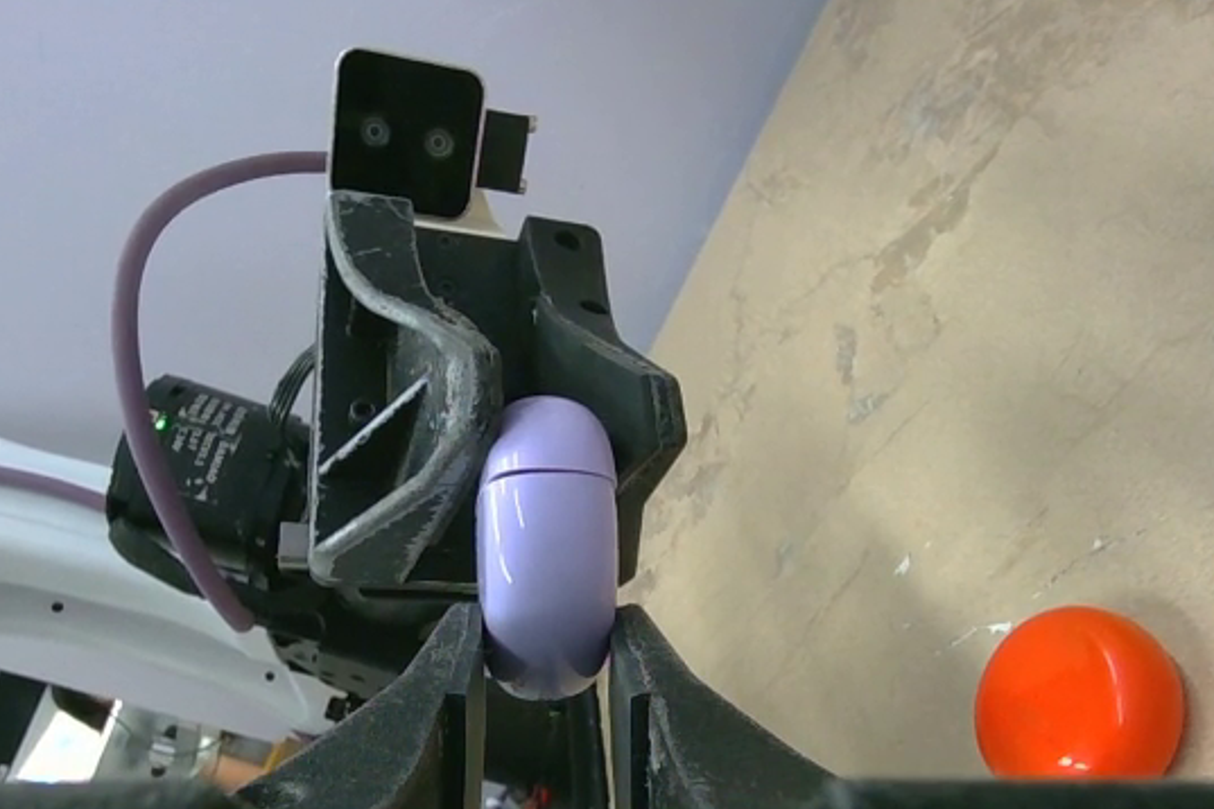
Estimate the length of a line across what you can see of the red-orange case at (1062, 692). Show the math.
True size ≈ 4.6 cm
Opposite edges: (977, 692), (1185, 692)
Size in pixels = 1185 − 977 = 208 px
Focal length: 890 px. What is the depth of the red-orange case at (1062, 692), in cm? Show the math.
Depth = focal length × true size / size in pixels = 890 × 4.6 / 208 = 19.7 cm
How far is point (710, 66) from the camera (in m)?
0.62
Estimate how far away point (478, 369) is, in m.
0.14
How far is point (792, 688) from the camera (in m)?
0.35
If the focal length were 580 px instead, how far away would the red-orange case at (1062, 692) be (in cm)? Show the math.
Depth = focal length × true size / size in pixels = 580 × 4.6 / 208 = 12.8 cm
